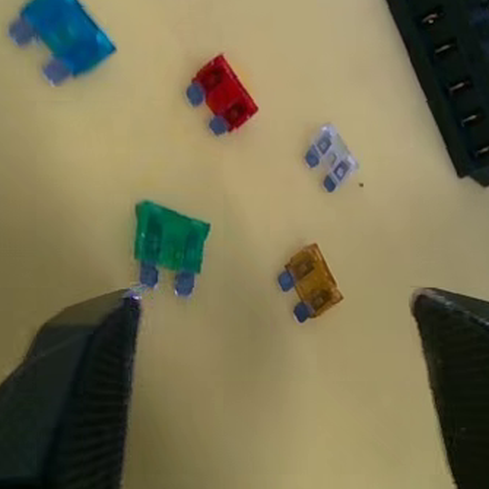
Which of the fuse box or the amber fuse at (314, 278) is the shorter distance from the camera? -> amber fuse
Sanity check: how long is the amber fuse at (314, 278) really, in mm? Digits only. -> 18
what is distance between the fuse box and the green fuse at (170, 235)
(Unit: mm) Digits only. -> 181
